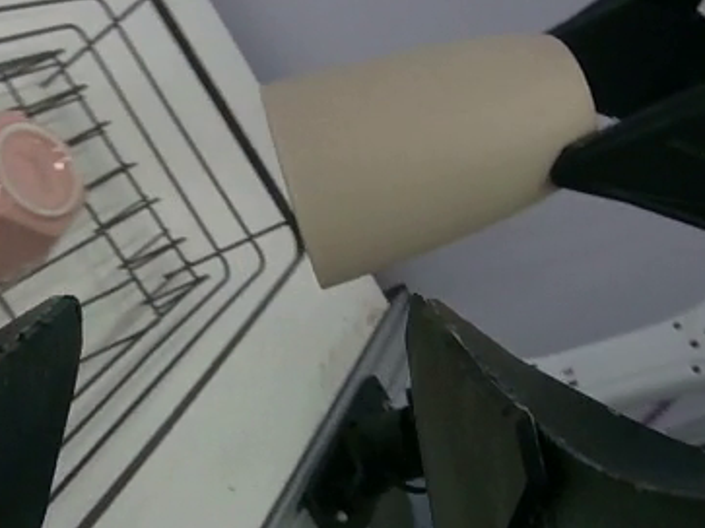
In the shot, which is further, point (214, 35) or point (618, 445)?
point (214, 35)

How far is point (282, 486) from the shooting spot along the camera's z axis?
616 mm

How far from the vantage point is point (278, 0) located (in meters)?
0.877

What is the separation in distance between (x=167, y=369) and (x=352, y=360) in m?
0.266

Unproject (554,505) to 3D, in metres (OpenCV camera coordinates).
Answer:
(0.018, 0.021, 0.071)

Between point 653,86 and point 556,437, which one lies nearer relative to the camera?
point 556,437

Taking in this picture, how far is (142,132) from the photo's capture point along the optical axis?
2.085 feet

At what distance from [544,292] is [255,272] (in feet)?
1.289

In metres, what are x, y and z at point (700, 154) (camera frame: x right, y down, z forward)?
(0.114, -0.037, 0.259)

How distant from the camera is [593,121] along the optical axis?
25.7 cm

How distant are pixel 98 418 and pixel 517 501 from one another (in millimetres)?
446

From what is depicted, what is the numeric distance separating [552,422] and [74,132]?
0.546 m

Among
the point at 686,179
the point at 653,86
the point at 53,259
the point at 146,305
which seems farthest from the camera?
the point at 146,305

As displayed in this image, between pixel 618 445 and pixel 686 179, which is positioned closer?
pixel 618 445

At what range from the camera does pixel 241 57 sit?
86.0 centimetres

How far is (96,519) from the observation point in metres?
0.452

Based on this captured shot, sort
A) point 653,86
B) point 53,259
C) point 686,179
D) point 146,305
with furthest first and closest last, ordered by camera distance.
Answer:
point 146,305 > point 53,259 > point 653,86 > point 686,179

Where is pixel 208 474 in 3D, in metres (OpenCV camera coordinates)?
(-0.105, 0.152, 0.549)

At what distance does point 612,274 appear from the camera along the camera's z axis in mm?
903

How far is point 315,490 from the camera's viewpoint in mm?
636

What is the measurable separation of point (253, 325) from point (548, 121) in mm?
458

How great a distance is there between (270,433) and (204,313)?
11.3 centimetres

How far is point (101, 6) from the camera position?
65.5 centimetres
